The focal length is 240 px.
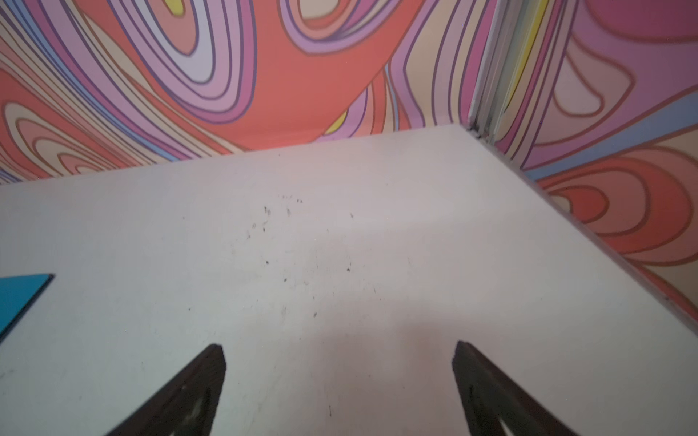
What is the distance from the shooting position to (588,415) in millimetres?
133

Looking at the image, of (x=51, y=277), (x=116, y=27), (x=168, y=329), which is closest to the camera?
(x=168, y=329)

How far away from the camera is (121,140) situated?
418 millimetres

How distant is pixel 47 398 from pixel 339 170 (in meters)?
0.317

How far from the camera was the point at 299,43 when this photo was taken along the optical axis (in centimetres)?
35.1

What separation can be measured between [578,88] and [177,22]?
1.644 ft

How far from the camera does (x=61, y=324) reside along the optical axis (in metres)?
0.206

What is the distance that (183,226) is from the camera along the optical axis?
28.5cm

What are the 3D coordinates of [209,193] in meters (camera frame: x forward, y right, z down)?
(0.329, -0.171, -0.031)

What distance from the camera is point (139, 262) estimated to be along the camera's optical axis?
0.250 m

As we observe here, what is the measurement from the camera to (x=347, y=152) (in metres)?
0.367

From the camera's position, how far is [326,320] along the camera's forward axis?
0.613 feet

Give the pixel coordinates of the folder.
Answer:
(19, 295)

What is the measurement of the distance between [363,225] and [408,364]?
12.8cm

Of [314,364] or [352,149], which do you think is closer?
[314,364]

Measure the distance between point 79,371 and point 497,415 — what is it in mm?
261

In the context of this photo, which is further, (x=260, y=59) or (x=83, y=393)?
(x=260, y=59)

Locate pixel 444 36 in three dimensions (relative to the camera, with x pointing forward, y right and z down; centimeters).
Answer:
(35.6, 15.8, -24.7)
